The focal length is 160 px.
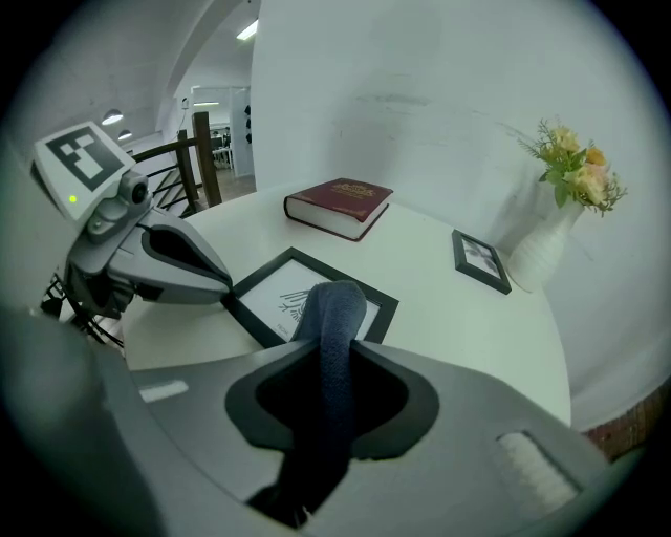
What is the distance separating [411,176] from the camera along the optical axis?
0.371m

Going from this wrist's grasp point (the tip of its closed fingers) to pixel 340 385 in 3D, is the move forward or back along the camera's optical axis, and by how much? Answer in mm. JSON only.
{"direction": "back", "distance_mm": 22}

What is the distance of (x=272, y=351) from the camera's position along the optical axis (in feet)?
0.259

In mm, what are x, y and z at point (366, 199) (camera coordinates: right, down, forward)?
(57, -124, 290)

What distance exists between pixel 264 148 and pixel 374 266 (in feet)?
2.513

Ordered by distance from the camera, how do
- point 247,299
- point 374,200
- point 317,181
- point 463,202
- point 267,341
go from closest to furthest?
point 267,341
point 247,299
point 374,200
point 463,202
point 317,181

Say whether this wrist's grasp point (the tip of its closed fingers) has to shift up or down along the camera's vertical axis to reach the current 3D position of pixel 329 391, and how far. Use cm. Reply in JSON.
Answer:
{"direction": "down", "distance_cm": 2.8}

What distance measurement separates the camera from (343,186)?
1.133ft

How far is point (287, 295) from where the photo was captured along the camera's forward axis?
159 mm

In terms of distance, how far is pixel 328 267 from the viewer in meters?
0.190

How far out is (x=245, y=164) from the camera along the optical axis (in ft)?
11.369

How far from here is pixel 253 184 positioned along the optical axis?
9.938ft

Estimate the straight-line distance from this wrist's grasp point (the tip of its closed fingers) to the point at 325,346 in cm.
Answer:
1.2

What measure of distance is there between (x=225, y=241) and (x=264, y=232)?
0.068 meters

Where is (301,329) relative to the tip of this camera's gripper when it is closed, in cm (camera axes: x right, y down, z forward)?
(-2.2, 0.1, 1.7)

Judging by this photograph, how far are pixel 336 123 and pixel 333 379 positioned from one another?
23.45 inches

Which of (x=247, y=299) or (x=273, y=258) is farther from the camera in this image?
(x=273, y=258)

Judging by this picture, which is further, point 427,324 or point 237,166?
point 237,166

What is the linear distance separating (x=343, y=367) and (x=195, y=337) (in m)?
0.143

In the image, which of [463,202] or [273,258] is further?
[463,202]

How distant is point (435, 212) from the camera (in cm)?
38.1

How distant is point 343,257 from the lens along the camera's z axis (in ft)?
0.741

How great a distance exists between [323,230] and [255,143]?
0.734 m

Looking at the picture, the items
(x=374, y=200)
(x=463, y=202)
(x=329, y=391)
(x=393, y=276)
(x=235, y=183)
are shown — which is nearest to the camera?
(x=329, y=391)

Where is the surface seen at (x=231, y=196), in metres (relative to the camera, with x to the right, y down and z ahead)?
(-1.908, -1.219, 2.434)

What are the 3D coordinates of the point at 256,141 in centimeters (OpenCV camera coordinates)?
(-38.7, -59.3, 60.2)

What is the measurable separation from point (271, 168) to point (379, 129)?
0.518 meters
